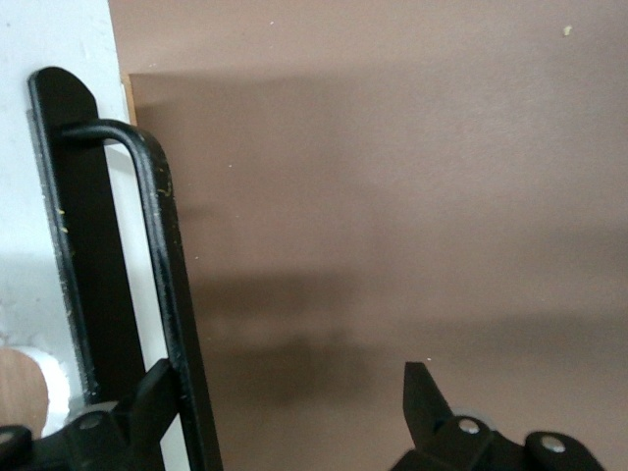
[INFO] fingertips → the black handle located at (162, 285) (millimetres): 70
